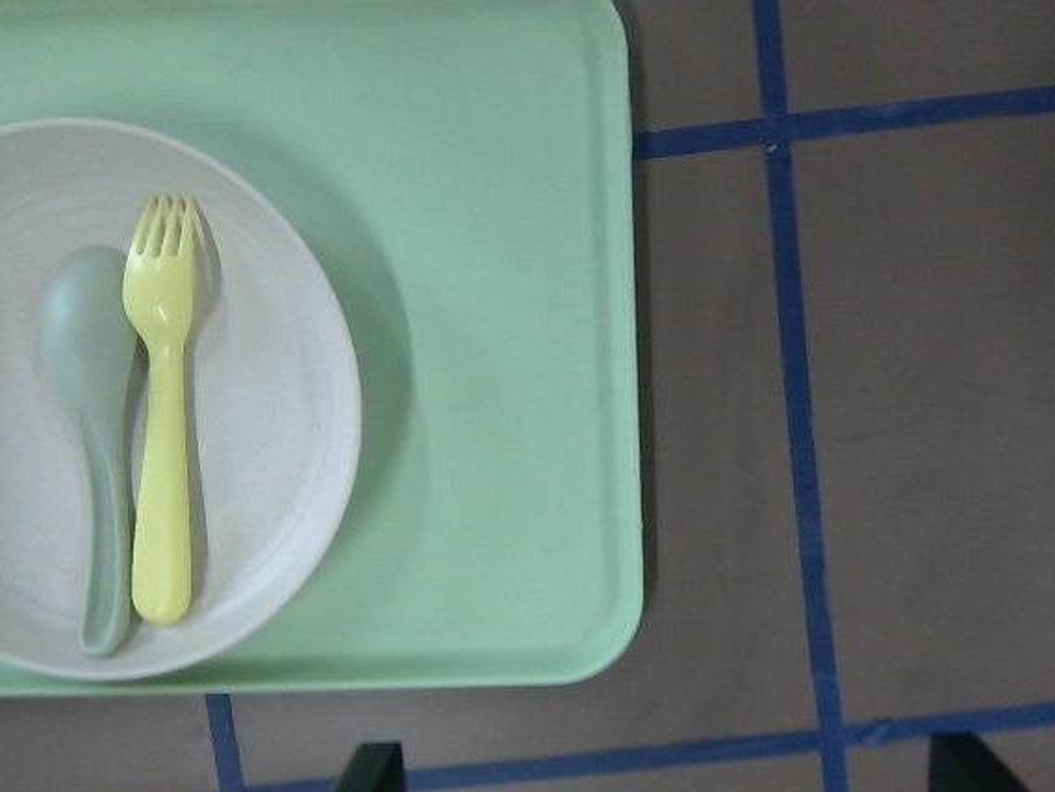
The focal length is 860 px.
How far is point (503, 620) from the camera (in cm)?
33.9
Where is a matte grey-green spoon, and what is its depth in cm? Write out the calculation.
Pixel: (88, 338)
Endpoints: (81, 252), (114, 649)
Size in the image = sqrt((114 - 81)^2 + (649 - 252)^2) = 398 px
Actual size: about 15.2 cm
Depth = focal length * actual size / size in the image = 860 * 15.2 / 398 = 32.8 cm
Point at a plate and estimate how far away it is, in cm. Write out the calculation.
Pixel: (273, 418)
Endpoints: (180, 143), (180, 666)
Size in the image = 666 - 143 = 523 px
Actual size: about 19.1 cm
Depth = focal length * actual size / size in the image = 860 * 19.1 / 523 = 31.4 cm
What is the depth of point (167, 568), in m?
0.325
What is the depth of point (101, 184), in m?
0.321
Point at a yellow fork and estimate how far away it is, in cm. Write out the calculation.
Pixel: (158, 273)
Endpoints: (153, 622), (160, 195)
Size in the image = sqrt((160 - 153)^2 + (622 - 195)^2) = 427 px
Actual size: about 16.1 cm
Depth = focal length * actual size / size in the image = 860 * 16.1 / 427 = 32.4 cm
